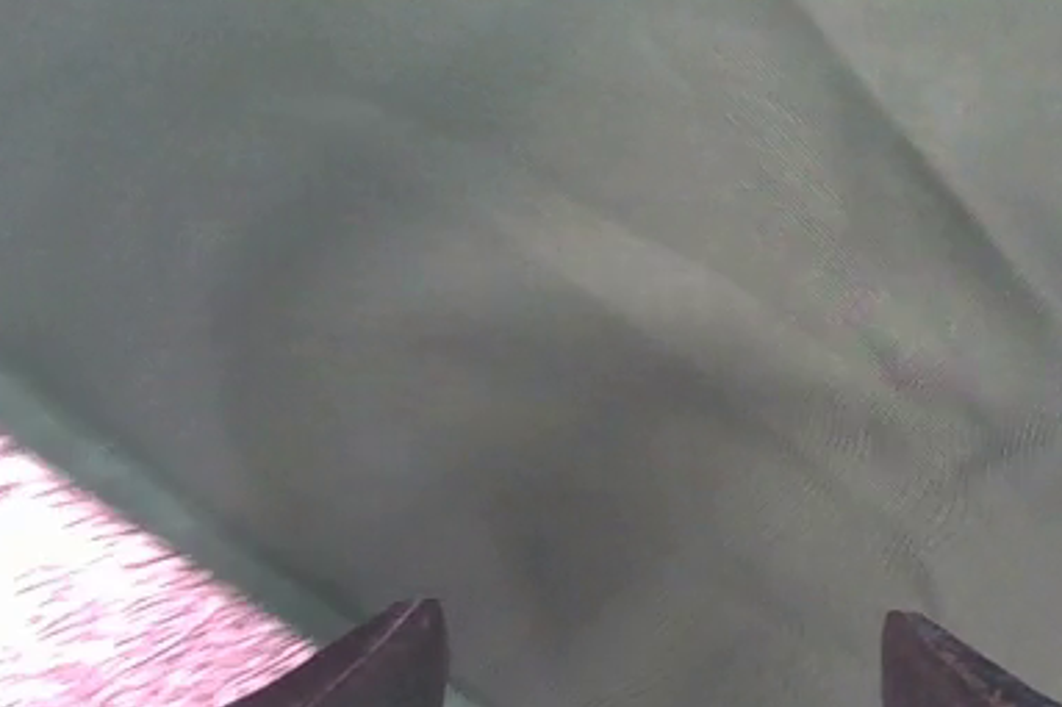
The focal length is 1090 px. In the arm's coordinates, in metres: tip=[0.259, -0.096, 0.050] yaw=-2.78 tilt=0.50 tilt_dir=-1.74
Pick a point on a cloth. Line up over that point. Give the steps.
Cloth: at (675, 248)
Where the gripper would land: (606, 523)
Offset right in the picture: about 0.011 m
Offset up in the picture: about 0.045 m
Picture right, in the arm's axes = (cos(yaw), sin(yaw)) = (cos(-2.78), sin(-2.78)) = (-0.935, -0.354)
Picture up, in the arm's axes = (-sin(yaw), cos(yaw)) = (0.354, -0.935)
Move = offset right * picture right + offset up * picture up = 0.011 * (-0.935, -0.354) + 0.045 * (0.354, -0.935) = (0.006, -0.046) m
New position = tip + move = (0.259, -0.096) + (0.006, -0.046) = (0.265, -0.142) m
Distance to move = sqrt(0.006^2 + (-0.046)^2) = 0.046 m
Lined up before moving (within 0.02 m)? 0.046 >= 0.02, so no
